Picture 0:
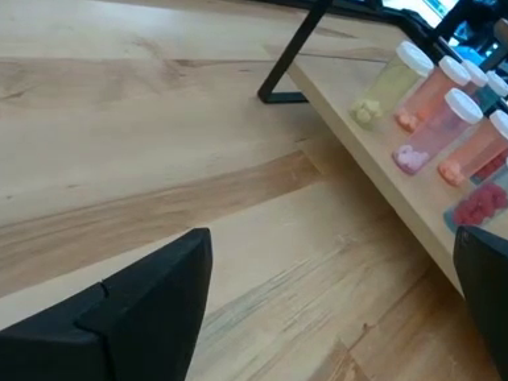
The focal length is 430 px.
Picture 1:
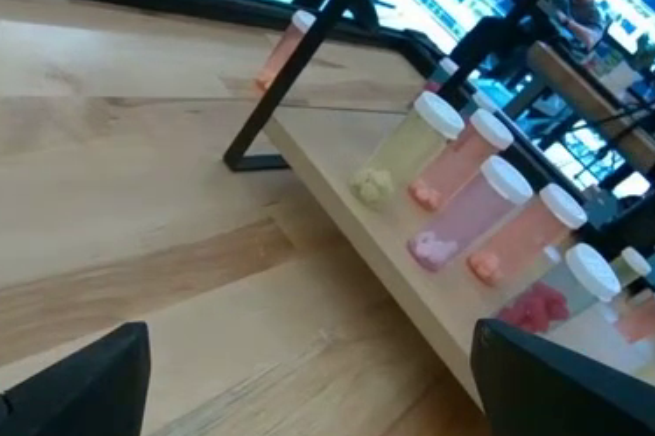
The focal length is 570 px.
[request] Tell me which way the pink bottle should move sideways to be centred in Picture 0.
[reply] left
